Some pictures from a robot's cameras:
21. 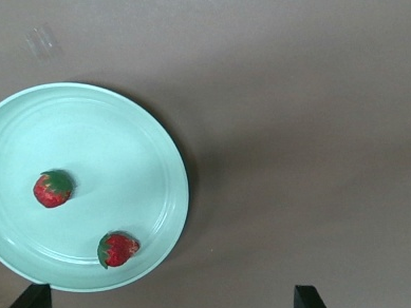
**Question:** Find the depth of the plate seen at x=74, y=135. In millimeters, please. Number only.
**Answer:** 361

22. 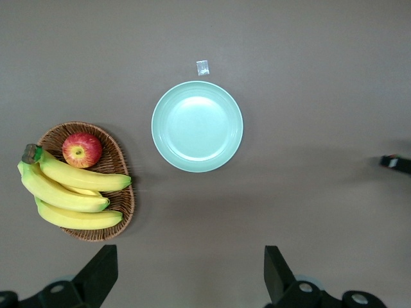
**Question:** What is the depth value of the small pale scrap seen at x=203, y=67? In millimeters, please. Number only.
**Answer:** 537

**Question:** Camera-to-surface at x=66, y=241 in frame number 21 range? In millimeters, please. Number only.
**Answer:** 391

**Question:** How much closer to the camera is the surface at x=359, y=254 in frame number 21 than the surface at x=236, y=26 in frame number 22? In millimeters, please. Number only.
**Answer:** 114

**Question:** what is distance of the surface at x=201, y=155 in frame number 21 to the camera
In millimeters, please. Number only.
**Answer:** 374

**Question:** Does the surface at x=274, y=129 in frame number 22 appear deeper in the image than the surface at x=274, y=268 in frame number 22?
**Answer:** Yes

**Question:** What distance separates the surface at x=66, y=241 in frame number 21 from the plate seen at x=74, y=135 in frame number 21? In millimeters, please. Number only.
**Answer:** 105

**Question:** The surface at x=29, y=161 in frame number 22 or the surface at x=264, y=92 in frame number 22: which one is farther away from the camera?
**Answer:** surface at x=264, y=92 in frame number 22

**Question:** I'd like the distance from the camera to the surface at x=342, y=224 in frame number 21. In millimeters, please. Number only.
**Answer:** 397

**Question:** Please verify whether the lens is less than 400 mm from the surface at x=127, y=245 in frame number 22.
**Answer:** No

